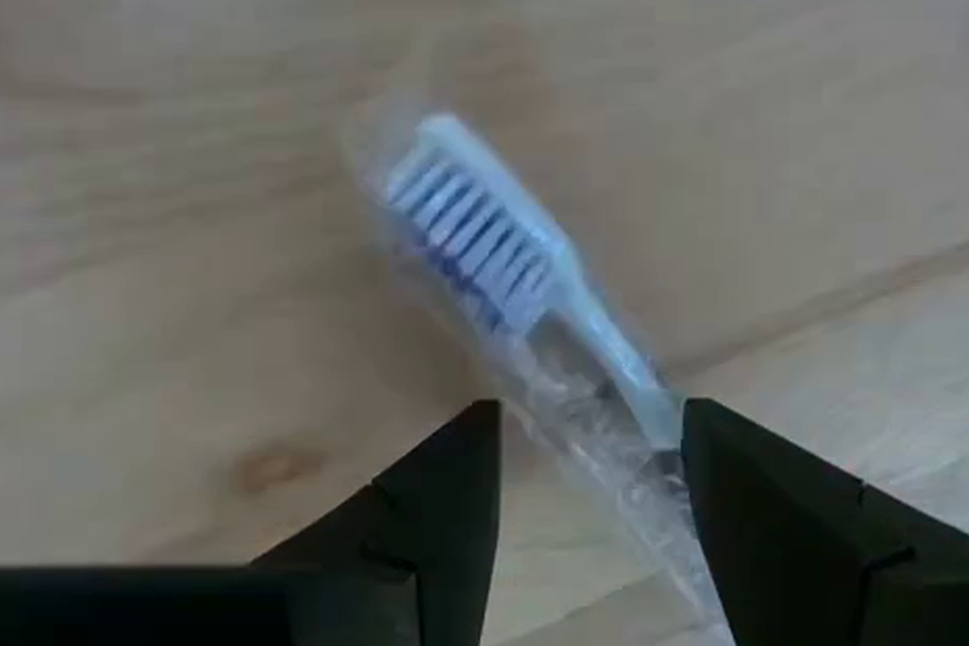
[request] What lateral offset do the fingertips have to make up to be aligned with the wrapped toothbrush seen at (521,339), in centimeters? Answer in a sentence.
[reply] The arm's lateral step to align the jaws with the wrapped toothbrush seen at (521,339) is 1.1 centimeters left.
